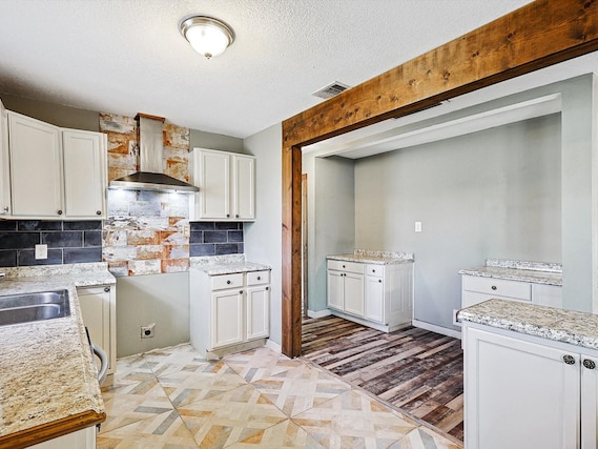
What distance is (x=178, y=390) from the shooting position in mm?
2626

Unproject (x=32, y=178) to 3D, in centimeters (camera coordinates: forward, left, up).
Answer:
(253, 202, 35)

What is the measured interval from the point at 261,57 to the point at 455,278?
3.20m

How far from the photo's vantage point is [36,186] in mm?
2560

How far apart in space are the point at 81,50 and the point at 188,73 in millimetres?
622

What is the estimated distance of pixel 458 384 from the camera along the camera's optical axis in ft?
8.91

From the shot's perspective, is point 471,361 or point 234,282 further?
point 234,282

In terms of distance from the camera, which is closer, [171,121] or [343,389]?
[343,389]

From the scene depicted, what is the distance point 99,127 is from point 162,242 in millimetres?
1233

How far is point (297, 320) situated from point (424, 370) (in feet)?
4.10

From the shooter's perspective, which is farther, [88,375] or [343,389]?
[343,389]

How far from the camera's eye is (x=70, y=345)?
1.26 meters

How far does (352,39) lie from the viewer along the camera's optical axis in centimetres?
188

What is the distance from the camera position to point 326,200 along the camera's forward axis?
4788 millimetres

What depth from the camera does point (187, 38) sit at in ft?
5.87

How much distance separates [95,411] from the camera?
834 mm

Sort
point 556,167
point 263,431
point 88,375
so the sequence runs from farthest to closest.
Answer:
point 556,167 → point 263,431 → point 88,375

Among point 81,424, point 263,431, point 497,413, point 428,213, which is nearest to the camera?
point 81,424

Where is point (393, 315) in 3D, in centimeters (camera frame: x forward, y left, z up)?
(403, -116, -112)

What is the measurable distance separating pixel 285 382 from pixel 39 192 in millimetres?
2469

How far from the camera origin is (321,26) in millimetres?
1767

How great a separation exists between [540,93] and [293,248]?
2.37 meters

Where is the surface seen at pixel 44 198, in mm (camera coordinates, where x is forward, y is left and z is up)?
(2622, 2001, 207)
